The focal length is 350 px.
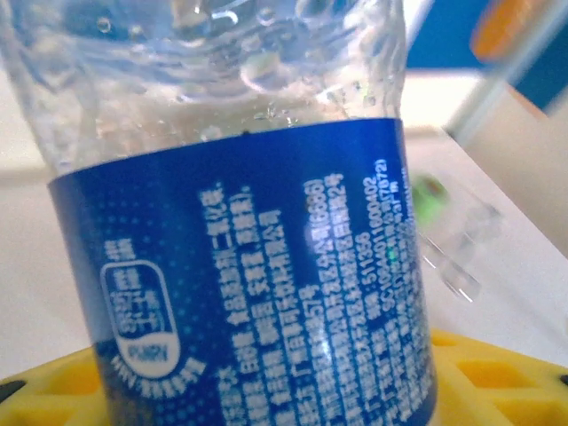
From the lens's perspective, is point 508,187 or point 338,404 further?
point 508,187

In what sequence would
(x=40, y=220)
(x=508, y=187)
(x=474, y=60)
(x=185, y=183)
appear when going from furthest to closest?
(x=508, y=187) → (x=474, y=60) → (x=40, y=220) → (x=185, y=183)

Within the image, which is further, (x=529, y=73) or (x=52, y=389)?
(x=529, y=73)

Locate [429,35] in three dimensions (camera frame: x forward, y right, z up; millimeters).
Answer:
(570, 240, 292)

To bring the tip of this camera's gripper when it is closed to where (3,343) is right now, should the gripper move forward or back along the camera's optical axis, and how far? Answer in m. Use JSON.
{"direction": "forward", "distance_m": 0.242}

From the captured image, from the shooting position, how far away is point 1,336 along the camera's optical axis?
0.338m

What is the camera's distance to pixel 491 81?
27.99 inches

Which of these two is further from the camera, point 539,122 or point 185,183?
point 539,122

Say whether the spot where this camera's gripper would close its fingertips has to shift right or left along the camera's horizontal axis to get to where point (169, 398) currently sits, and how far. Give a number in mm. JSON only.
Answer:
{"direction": "left", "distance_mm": 20}

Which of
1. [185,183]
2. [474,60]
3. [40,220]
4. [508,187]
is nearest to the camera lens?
[185,183]

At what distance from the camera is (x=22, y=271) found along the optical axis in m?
0.382

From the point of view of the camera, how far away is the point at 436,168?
0.688 m

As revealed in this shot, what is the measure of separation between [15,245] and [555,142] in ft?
2.875

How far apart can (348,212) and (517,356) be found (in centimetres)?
5.0

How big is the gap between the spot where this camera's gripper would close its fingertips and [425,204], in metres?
0.409

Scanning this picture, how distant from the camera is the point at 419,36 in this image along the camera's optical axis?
563mm

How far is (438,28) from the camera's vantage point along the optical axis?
0.568 metres

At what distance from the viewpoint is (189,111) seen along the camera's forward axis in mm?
62

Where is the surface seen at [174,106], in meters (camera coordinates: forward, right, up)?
(0.062, -0.020, 0.019)

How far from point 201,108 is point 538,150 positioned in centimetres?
80.9

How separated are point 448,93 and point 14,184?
0.768m

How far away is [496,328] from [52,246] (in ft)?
1.918

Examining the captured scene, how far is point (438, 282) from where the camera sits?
50.7cm

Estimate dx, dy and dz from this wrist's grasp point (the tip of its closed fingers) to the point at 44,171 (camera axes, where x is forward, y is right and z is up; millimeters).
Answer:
(378, -329, 90)

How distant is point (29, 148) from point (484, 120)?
2.761 feet

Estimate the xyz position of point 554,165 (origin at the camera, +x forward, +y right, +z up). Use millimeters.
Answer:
(660, 516, 90)

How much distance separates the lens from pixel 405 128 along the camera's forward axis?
29.43 inches
